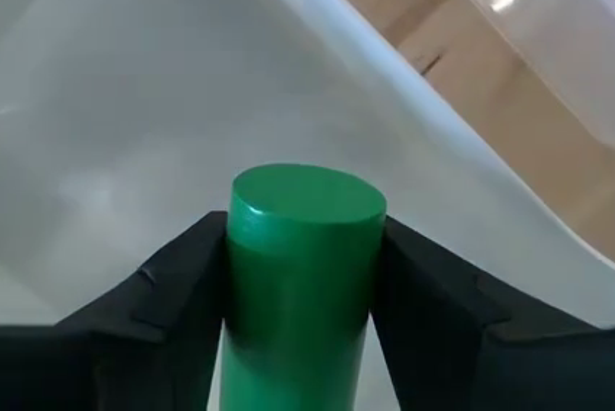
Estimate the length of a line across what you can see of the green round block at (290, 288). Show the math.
True span ≈ 2.6 cm
Endpoints: (232, 286), (372, 292)
Span in the image = √((372 - 232)² + (292 - 286)²) = 140 px
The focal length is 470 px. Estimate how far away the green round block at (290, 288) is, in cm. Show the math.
Depth = focal length × true span / span in the image = 470 × 2.6 / 140 = 8.7 cm
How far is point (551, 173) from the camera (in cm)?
16.0
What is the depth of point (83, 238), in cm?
16.1
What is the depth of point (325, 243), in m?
0.081
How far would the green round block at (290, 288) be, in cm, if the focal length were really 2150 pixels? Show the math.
Depth = focal length × true span / span in the image = 2150 × 2.6 / 140 = 39.9 cm
